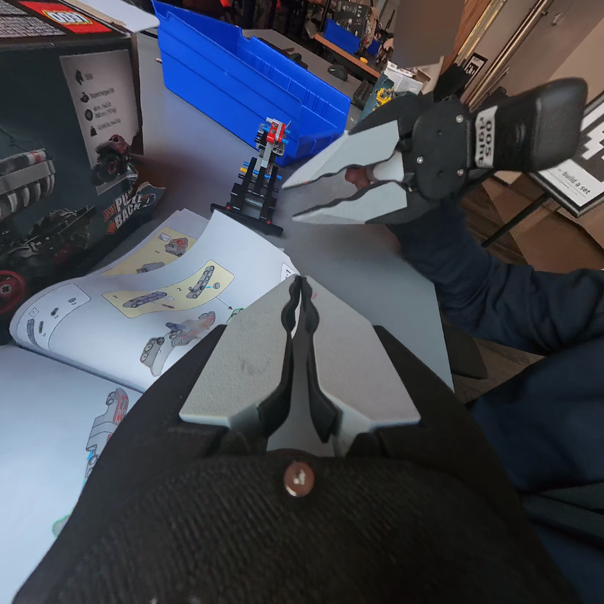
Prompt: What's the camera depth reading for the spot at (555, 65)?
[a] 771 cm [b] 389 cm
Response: b

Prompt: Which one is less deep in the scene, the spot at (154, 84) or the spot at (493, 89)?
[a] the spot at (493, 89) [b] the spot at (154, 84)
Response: b

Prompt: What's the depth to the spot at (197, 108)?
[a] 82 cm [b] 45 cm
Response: b

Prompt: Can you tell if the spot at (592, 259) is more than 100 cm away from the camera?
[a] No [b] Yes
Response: b

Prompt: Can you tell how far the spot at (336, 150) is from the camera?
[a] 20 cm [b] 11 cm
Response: a

